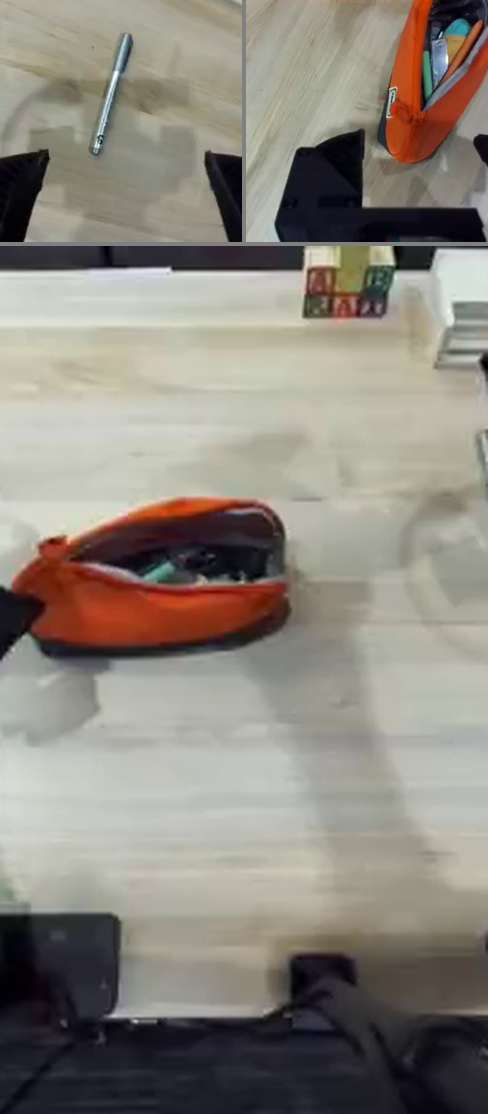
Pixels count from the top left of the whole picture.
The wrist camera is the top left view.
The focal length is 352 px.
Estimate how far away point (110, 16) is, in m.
0.399
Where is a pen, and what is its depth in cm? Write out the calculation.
Location: (110, 93)
Edge pixels: (95, 155), (128, 33)
Size in pixels = √((128 - 95)² + (155 - 33)²) = 126 px
True size ≈ 14.1 cm
Distance = focal length · true size / size in pixels = 352 · 14.1 / 126 = 39.4 cm
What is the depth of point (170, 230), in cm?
42.9
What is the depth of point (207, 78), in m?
0.429
